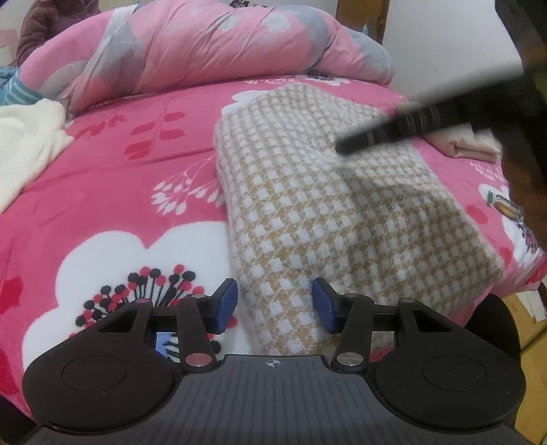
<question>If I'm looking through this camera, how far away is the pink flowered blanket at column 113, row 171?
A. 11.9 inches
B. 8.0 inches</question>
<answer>A.</answer>
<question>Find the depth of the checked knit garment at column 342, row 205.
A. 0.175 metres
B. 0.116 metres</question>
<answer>A.</answer>
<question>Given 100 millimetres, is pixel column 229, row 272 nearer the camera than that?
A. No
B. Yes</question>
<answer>A.</answer>
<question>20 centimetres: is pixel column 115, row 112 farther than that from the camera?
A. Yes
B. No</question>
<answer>A.</answer>
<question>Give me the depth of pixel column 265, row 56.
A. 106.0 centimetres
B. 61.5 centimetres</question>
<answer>B.</answer>
